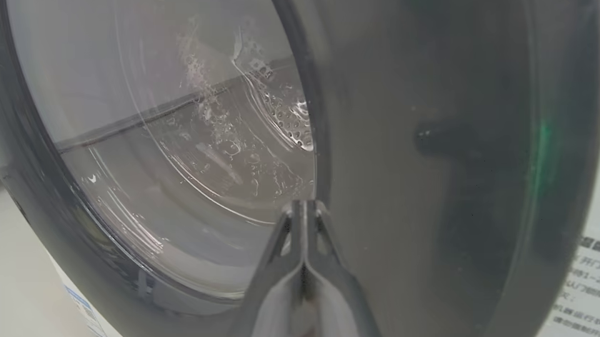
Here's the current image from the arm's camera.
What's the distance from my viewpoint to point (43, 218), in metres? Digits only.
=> 0.307
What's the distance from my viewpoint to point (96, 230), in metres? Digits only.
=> 0.306
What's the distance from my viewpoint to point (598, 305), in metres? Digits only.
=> 0.122
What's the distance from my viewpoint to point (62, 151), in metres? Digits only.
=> 0.294
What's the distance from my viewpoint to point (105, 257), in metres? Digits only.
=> 0.303
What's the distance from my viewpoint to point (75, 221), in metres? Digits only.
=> 0.304
